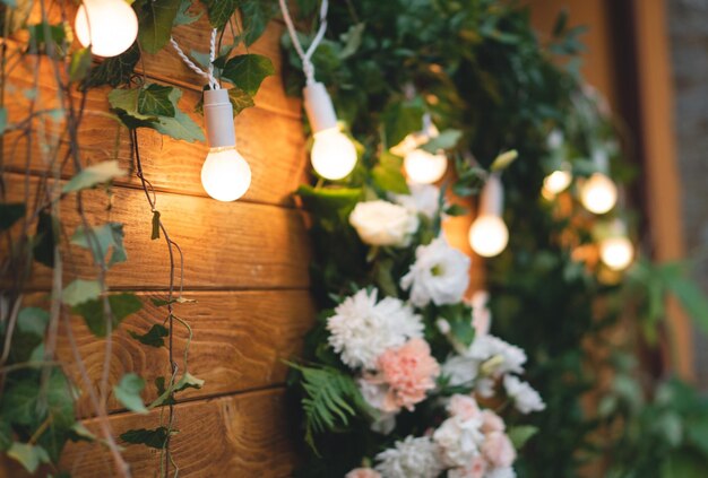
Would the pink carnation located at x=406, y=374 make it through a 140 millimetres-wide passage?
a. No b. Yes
b
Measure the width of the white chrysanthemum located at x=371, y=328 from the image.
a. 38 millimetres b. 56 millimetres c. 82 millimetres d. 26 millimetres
c
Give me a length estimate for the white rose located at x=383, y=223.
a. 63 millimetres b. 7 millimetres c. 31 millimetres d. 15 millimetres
a
